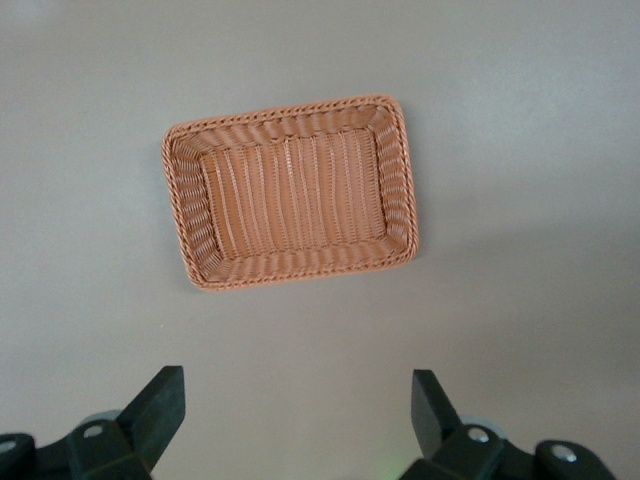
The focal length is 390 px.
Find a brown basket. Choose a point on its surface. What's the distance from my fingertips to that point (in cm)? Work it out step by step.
Where the fingertips would meet: at (298, 390), depth ≈ 16.4 cm
Brown basket: at (290, 192), depth ≈ 60.9 cm
Forward = object depth - fingertip depth = 60.9 - 16.4 = 44.5 cm
Right of the fingertips ≈ -4.1 cm
Down from the fingertips ≈ -14.4 cm
Straight-line distance = √(forward² + right² + down²) = √(44.5² + (-4.1)² + (-14.4)²) = 47.0 cm
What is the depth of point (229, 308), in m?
0.646
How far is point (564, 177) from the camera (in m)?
0.609
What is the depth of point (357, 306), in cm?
64.3
